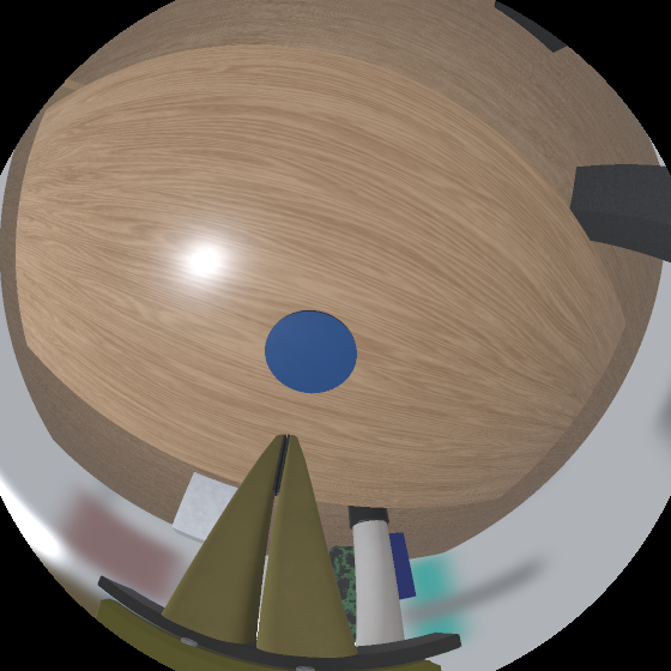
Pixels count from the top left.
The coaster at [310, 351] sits 0.113m from the gripper's fingertips.
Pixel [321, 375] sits 0.119m from the gripper's fingertips.
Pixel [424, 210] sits 0.208m from the gripper's fingertips.
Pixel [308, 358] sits 0.114m from the gripper's fingertips.
